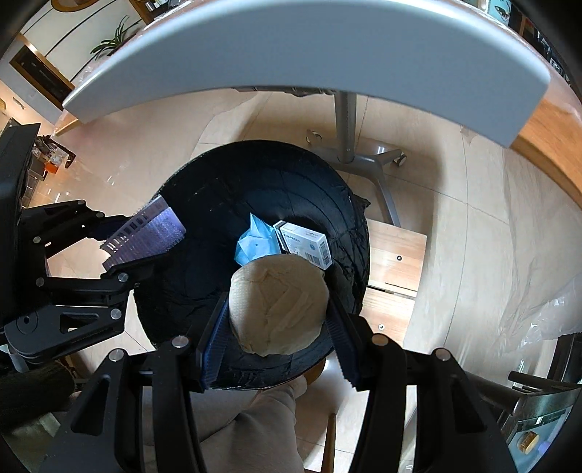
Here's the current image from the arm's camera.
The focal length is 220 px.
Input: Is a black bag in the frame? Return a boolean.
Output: True
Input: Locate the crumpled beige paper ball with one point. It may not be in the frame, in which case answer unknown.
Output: 278,306
